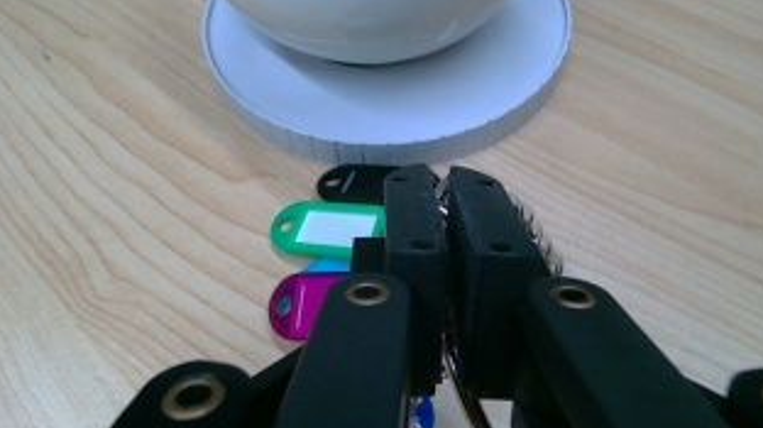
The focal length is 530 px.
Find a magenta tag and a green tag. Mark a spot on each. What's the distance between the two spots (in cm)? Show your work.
Magenta tag: at (304, 284), depth ≈ 16.8 cm
Green tag: at (314, 228), depth ≈ 18.1 cm
Gap in the image plane ≈ 1.7 cm
Depth gap = 18.1 - 16.8 = 1.3 cm
Straight-line distance = sqrt(gap in the image plane^2 + depth gap^2) = sqrt(1.7^2 + 1.3^2) = 2.1 cm
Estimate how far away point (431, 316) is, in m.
0.08
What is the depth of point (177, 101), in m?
0.24
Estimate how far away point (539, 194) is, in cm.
20.3
